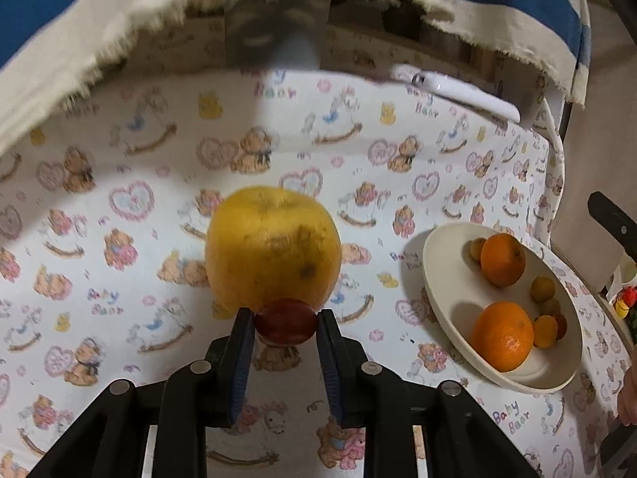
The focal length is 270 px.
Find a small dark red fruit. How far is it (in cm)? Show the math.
Location: (287, 321)
Edges: (286, 298), (286, 346)
Apparent size = 346 − 298 = 48 px
Physical size ≈ 2.2 cm
Depth = focal length × physical size / apparent size = 270 × 2.2 / 48 = 12.4 cm
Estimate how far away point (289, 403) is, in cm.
13.3
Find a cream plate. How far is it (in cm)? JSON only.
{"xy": [459, 291], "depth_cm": 19.4}
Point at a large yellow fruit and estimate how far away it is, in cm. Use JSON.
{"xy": [272, 243], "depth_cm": 13.4}
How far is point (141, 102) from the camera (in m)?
0.138
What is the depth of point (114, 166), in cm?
15.8
